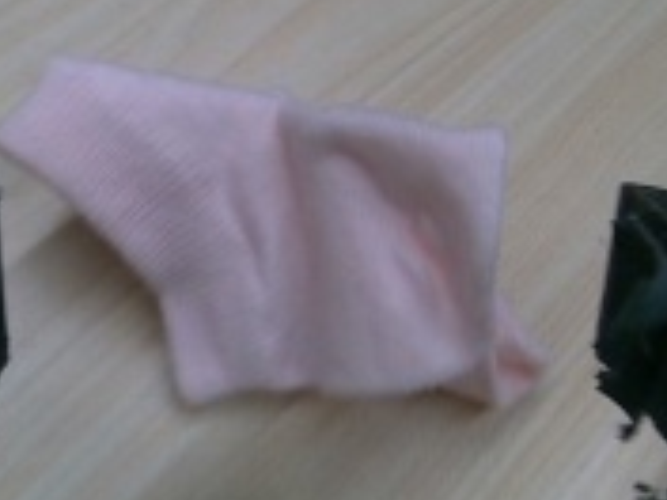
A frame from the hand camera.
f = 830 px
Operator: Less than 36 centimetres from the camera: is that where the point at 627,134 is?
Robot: yes
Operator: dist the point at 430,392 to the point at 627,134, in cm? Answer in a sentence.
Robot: The point at 430,392 and the point at 627,134 are 8.6 centimetres apart.
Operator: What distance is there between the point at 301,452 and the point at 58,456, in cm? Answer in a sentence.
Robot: The direct distance between the point at 301,452 and the point at 58,456 works out to 4.3 centimetres.
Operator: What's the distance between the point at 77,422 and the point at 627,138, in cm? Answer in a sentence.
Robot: The estimated distance from the point at 627,138 to the point at 77,422 is 14.2 centimetres.
